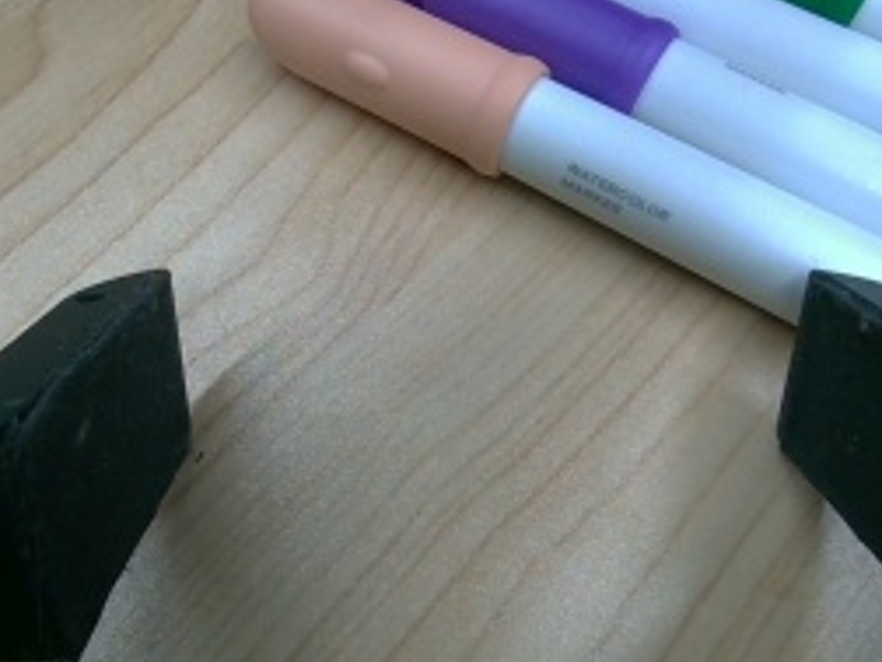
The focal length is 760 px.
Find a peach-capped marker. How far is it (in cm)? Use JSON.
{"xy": [463, 92], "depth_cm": 10.6}
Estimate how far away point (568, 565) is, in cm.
9.4
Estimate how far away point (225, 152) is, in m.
0.119
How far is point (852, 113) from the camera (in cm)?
10.8
